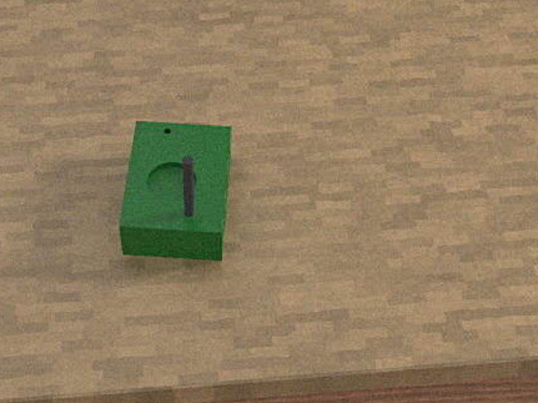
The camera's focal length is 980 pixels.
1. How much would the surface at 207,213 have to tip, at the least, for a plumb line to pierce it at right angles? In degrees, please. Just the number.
0
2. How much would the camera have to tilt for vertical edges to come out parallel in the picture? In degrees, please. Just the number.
53
